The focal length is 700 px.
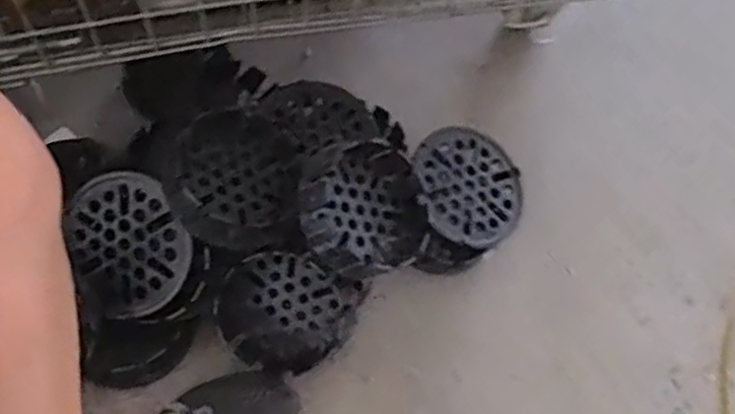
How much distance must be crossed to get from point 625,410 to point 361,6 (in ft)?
1.604

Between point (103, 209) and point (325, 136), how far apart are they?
0.230 metres

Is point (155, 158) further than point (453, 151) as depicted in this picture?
No

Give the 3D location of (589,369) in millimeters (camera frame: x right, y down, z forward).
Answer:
(230, 168, 720)

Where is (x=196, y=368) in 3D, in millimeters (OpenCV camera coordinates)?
(-168, 158, 683)

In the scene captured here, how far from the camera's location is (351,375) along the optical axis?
2.311 feet

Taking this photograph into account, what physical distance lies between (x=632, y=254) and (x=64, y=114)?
66.8 centimetres

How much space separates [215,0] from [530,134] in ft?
1.373

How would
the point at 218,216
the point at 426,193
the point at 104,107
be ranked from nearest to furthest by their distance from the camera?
the point at 218,216
the point at 426,193
the point at 104,107

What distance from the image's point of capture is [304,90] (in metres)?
0.740

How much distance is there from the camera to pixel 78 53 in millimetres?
655

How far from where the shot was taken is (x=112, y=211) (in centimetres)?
64.7

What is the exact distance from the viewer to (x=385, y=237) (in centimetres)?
67.6

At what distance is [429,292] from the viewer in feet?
2.471

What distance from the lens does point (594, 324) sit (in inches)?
29.05

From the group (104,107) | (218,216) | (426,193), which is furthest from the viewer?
(104,107)

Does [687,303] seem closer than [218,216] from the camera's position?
No

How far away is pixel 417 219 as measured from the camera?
2.215 ft

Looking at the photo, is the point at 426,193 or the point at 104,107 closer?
the point at 426,193

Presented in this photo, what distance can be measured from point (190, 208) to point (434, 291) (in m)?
0.279

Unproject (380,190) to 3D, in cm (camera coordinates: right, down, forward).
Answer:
(1.3, -1.6, 69.6)

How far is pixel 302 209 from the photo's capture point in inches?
25.31

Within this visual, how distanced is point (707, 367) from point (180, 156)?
1.881 ft
